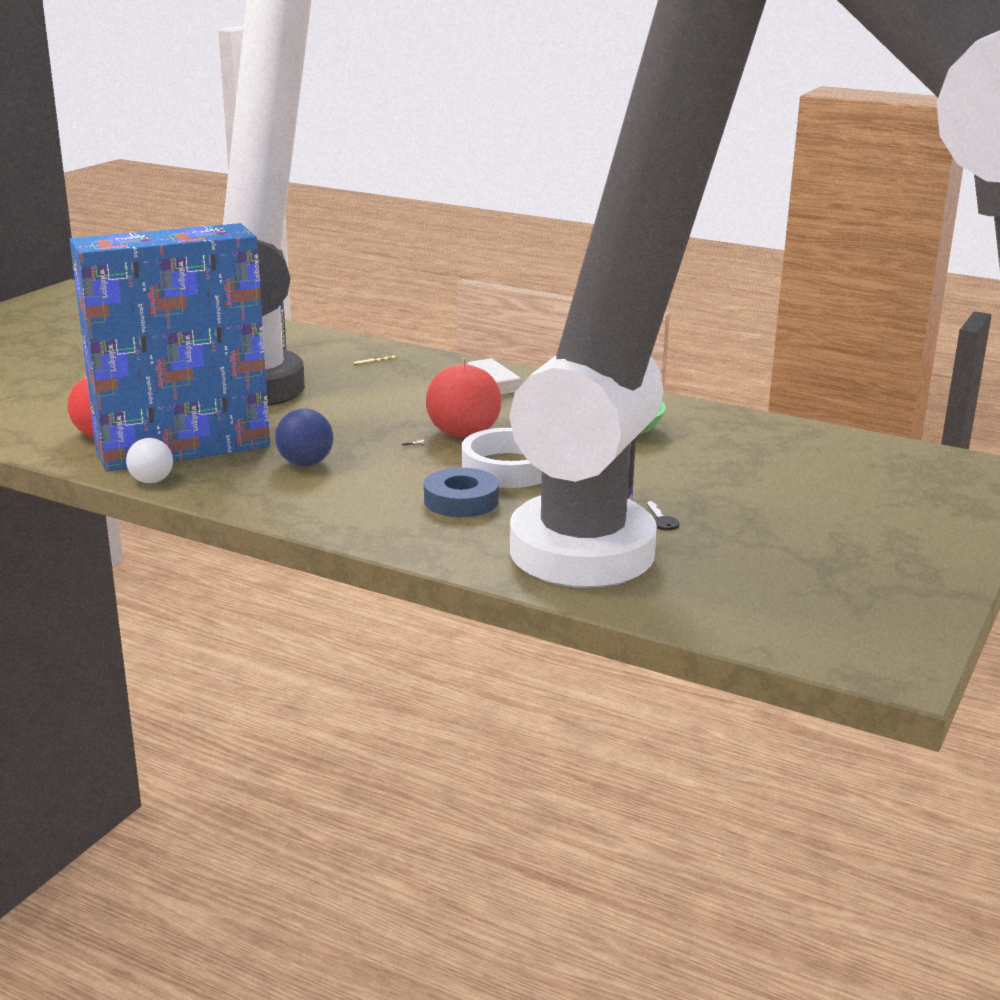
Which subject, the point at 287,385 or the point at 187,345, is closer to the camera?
the point at 187,345

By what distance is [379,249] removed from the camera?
5.645 m

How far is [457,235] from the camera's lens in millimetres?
5868

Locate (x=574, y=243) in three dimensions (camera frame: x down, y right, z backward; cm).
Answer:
(-107.9, 31.3, -576.9)

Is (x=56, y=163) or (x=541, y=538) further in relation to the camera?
(x=56, y=163)

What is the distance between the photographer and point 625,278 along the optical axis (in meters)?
1.030

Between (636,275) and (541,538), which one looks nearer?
(636,275)

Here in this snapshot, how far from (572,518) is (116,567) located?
218.9 centimetres

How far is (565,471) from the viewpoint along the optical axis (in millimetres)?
1097

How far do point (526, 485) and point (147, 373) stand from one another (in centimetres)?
37.7

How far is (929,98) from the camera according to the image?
3418 mm

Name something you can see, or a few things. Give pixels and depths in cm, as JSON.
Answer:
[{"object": "ball", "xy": [149, 460], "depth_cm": 128.2}]

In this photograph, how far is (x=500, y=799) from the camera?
7.738 feet

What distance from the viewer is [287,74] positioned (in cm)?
137.6

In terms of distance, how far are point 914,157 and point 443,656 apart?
1727 mm

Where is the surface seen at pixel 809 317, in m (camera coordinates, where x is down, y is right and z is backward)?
(-0.486, 0.824, -3.653)

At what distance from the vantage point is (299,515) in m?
1.248

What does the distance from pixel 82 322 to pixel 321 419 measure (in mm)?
242
